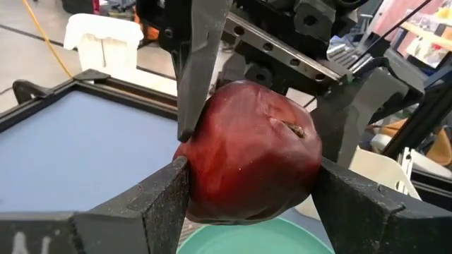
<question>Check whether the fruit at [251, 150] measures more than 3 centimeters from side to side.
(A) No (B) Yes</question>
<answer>B</answer>
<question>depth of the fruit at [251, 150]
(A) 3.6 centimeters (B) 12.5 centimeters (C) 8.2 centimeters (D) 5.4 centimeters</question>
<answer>C</answer>
